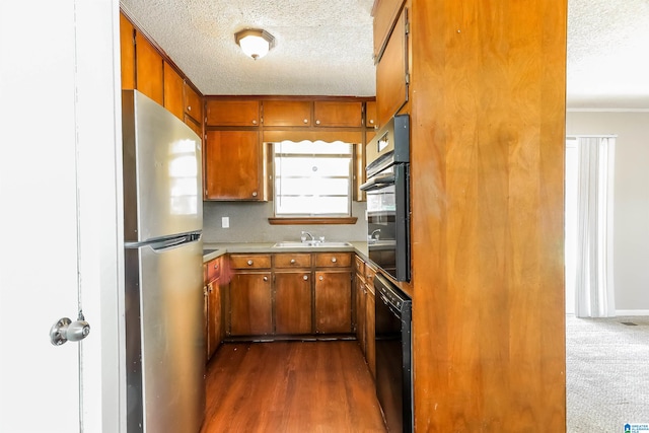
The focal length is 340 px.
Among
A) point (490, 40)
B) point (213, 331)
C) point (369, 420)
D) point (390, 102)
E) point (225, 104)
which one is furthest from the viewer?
point (225, 104)

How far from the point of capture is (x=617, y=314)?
3936 mm

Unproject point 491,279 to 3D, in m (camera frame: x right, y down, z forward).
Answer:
(0.65, 0.25, 1.33)

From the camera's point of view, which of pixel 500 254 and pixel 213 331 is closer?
pixel 500 254

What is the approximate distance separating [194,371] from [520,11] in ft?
7.01

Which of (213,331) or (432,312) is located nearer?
(432,312)

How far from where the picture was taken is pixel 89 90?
0.96 m

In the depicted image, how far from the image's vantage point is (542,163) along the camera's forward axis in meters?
1.33

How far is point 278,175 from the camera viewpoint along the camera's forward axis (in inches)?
151

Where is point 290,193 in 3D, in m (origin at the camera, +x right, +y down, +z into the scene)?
(-0.39, -0.27, 3.88)

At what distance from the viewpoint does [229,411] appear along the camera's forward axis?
208cm

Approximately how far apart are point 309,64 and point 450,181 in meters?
1.94

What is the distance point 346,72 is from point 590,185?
10.3 ft

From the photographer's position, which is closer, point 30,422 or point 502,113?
point 30,422

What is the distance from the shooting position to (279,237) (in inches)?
151

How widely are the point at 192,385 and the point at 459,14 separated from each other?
201 cm

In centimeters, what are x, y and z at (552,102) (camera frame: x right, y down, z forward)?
(89, -44, 132)

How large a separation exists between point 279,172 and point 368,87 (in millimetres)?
1326

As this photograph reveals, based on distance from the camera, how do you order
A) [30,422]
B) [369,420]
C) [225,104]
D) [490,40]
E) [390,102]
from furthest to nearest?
[225,104]
[369,420]
[390,102]
[490,40]
[30,422]

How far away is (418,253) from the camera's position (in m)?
1.32

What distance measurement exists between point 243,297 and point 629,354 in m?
3.39

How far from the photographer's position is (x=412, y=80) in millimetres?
1312

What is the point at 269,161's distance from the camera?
3744mm
